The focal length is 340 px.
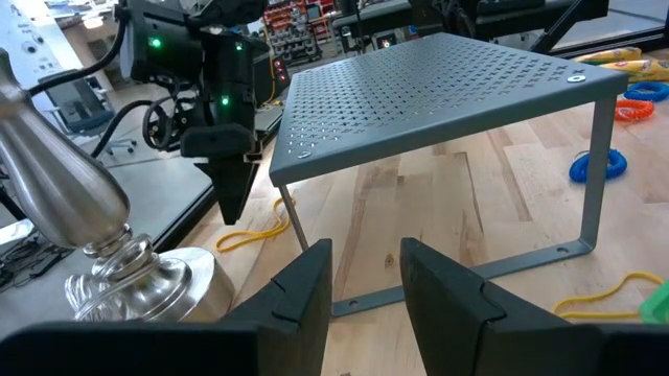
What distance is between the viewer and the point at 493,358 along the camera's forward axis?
56 millimetres

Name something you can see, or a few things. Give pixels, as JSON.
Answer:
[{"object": "band", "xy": [254, 234]}]

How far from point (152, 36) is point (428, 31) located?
0.518 meters

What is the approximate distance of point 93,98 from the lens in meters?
3.586

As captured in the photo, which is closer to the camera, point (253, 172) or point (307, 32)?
point (253, 172)

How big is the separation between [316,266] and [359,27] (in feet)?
3.788

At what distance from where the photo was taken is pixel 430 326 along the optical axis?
3.24 inches

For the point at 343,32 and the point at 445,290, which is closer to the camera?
the point at 445,290

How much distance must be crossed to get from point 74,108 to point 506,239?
175.66 inches

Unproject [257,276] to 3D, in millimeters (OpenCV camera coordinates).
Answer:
(-80, 85, 337)

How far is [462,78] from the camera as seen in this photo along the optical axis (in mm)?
254

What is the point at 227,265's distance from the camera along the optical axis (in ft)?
1.199

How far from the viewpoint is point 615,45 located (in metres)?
0.607

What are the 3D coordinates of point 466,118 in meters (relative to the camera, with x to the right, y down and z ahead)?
(0.076, -0.043, 0.198)

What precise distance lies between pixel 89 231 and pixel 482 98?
28.3 centimetres

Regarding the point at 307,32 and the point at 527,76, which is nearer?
the point at 527,76

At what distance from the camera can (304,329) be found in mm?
61

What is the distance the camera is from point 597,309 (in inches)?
8.64
